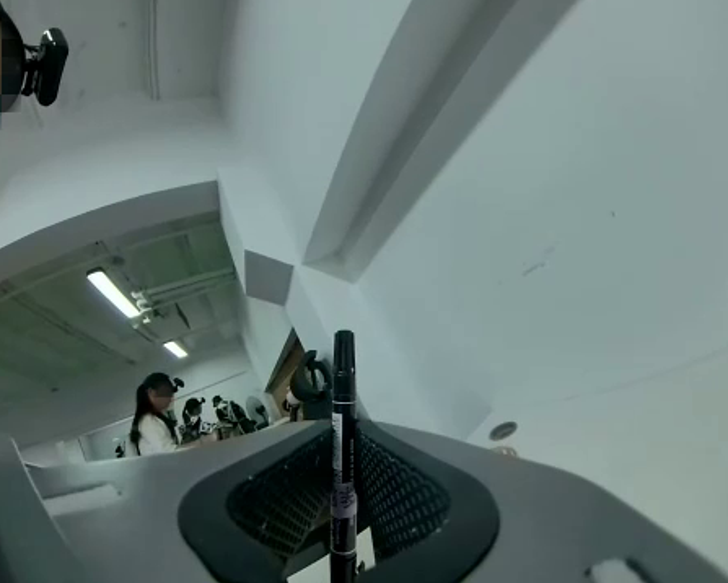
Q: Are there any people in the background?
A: Yes, a few people can be seen at the lower left.
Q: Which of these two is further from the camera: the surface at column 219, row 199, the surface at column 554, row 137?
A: The surface at column 219, row 199
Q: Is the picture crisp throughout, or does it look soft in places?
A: It looks soft in places, especially around the people in the background.
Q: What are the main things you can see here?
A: A black marker, a dark gripper with textured pads, people, ceiling lights, pale walls
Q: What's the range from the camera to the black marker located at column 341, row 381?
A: ~105 millimetres
